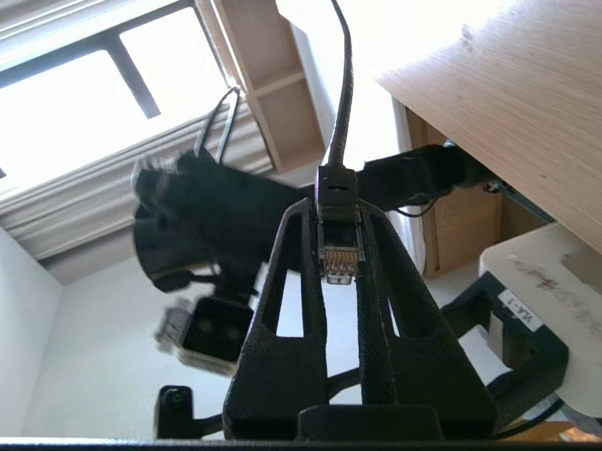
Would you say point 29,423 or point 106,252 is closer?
point 29,423

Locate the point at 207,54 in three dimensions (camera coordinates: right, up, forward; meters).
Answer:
(-0.557, 1.026, 2.425)

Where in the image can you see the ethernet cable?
(343, 112)

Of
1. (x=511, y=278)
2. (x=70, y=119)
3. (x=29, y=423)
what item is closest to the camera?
(x=511, y=278)

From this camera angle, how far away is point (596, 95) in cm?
25.6

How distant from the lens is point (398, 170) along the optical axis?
603 mm

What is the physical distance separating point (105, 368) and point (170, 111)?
5.147 feet

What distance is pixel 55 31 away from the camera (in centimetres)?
208.0

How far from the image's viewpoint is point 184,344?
0.863 feet

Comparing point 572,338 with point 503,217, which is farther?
point 503,217

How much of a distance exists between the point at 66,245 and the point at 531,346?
3.026m

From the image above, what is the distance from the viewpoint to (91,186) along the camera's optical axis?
8.447 ft

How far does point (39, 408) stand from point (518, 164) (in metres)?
2.580

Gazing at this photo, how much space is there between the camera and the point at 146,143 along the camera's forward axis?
2.514m

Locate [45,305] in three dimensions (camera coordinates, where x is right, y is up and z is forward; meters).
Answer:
(-1.658, -0.518, 2.611)

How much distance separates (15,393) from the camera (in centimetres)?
211.6

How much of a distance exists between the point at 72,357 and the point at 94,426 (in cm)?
54.3

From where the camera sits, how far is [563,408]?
0.300m
